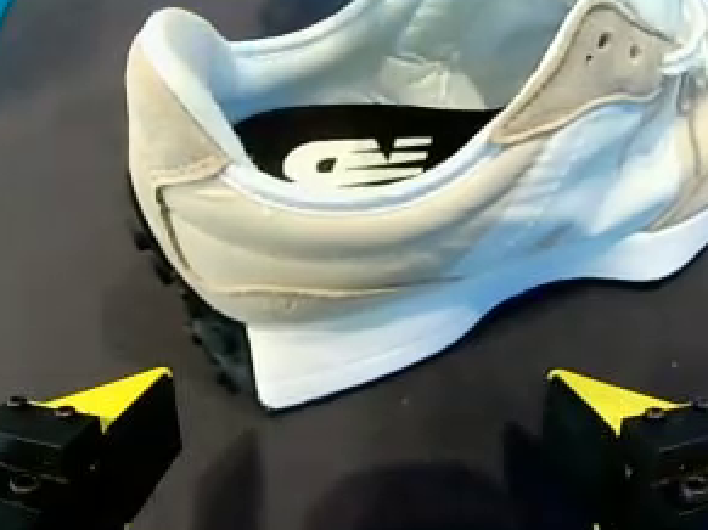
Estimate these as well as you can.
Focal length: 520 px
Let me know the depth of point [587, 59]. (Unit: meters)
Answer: 0.10
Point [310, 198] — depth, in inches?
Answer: 4
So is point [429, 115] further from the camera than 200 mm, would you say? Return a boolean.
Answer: false
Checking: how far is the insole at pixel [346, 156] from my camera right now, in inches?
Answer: 6
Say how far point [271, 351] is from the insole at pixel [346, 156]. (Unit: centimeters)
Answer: 7
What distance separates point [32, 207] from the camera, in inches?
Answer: 10
